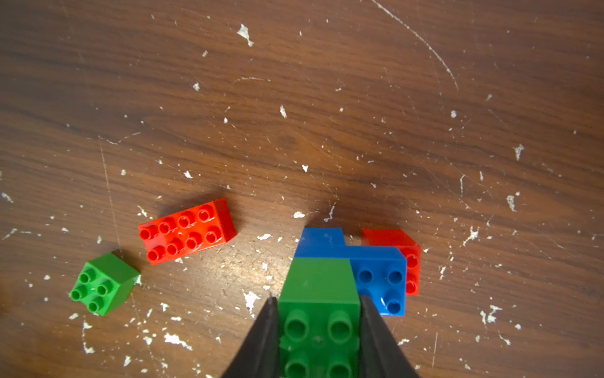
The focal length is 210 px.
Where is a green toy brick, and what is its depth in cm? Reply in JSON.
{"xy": [105, 282], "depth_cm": 16.7}
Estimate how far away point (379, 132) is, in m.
0.163
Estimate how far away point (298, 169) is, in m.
0.170
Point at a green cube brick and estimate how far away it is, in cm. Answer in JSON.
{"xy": [319, 303], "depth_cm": 7.6}
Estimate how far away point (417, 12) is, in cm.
15.3
